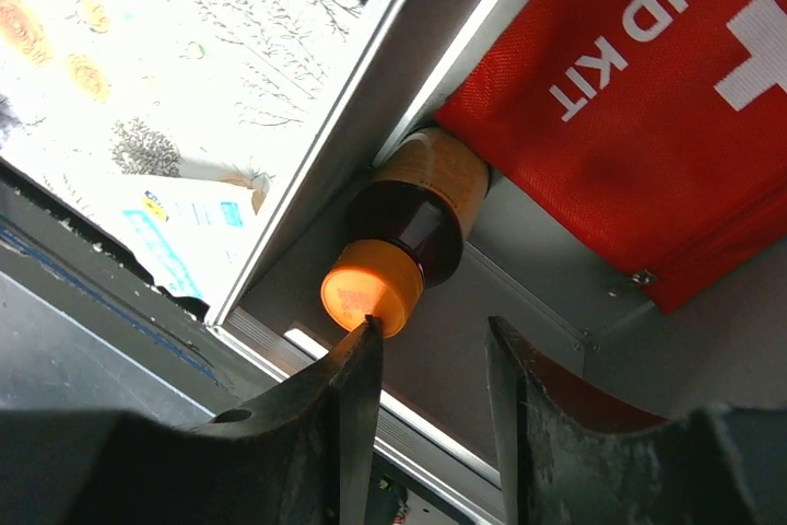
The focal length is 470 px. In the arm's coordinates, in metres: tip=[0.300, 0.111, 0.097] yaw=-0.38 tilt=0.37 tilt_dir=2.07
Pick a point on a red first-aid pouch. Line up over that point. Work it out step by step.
Red first-aid pouch: at (685, 119)
Where the gripper would land: (463, 262)
Gap right in the image ~ 0.069 m
Gap up in the image ~ 0.045 m
Image right, in the arm's axes = (cos(yaw), sin(yaw)) = (cos(-0.38), sin(-0.38)) = (0.929, -0.371)
Image up, in the arm's axes = (-sin(yaw), cos(yaw)) = (0.371, 0.929)
Move = gap right * image right + gap up * image up = 0.069 * (0.929, -0.371) + 0.045 * (0.371, 0.929) = (0.081, 0.016) m
Target = tip + move = (0.300, 0.111) + (0.081, 0.016) = (0.381, 0.127) m
Distance to move = sqrt(0.081**2 + 0.016**2) = 0.083 m
Lined up before the move (within 0.02 m)? 0.083 >= 0.02, so no
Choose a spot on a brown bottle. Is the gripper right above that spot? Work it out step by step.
Brown bottle: at (411, 213)
Where the gripper would land: (463, 262)
Gap right in the image ~ -0.017 m
Gap up in the image ~ 0.021 m
Image right, in the arm's axes = (cos(yaw), sin(yaw)) = (cos(-0.38), sin(-0.38)) = (0.929, -0.371)
Image up, in the arm's axes = (-sin(yaw), cos(yaw)) = (0.371, 0.929)
Move = gap right * image right + gap up * image up = -0.017 * (0.929, -0.371) + 0.021 * (0.371, 0.929) = (-0.008, 0.026) m
Target = tip + move = (0.300, 0.111) + (-0.008, 0.026) = (0.292, 0.137) m
Distance to move = sqrt((-0.008)**2 + 0.026**2) = 0.027 m
Lined up (within 0.02 m)? 0.027 >= 0.02, so no
